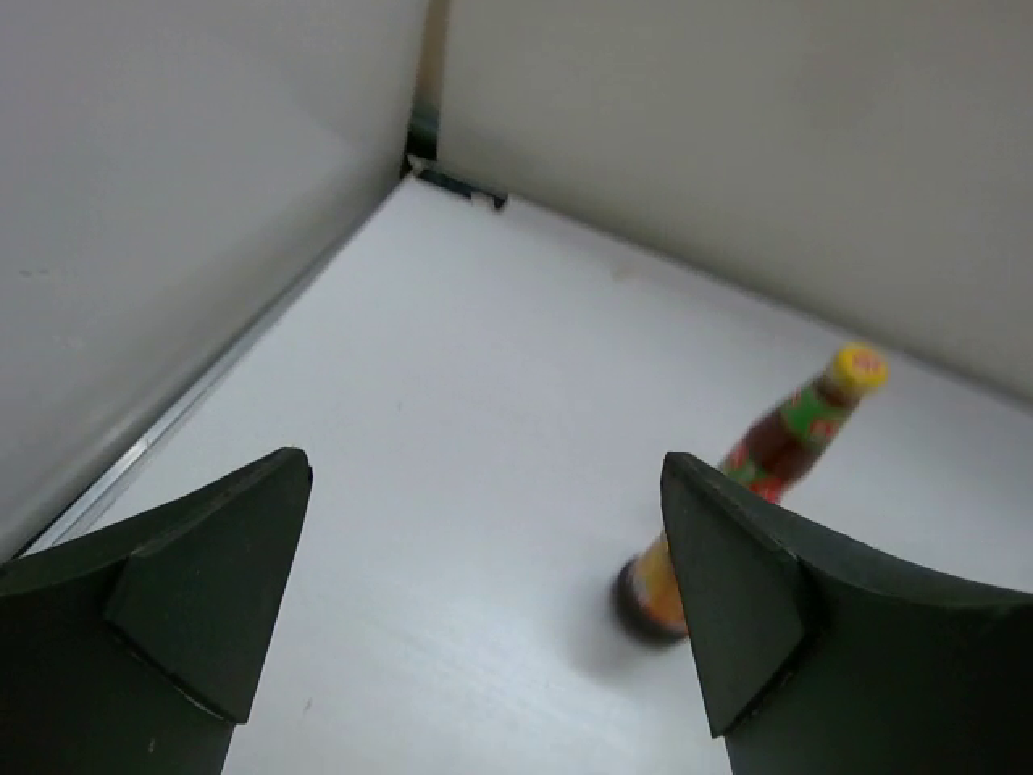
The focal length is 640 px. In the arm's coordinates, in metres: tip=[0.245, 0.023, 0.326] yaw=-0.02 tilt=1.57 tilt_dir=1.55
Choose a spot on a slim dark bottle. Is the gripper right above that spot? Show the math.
Slim dark bottle: at (783, 444)
Spot straight below the gripper: (378, 735)
Error right in the image ≈ 0.248 m
Error up in the image ≈ 0.169 m
Image right, in the arm's axes = (cos(yaw), sin(yaw)) = (cos(-0.02), sin(-0.02)) = (1.000, -0.020)
Image up, in the arm's axes = (-sin(yaw), cos(yaw)) = (0.020, 1.000)
Move = error right * image right + error up * image up = 0.248 * (1.000, -0.020) + 0.169 * (0.020, 1.000) = (0.251, 0.164) m
New position = tip + move = (0.245, 0.023) + (0.251, 0.164) = (0.496, 0.187) m
Length of the move = sqrt(0.251^2 + 0.164^2) = 0.300 m
Lined up (within 0.02 m)? 0.300 >= 0.02, so no
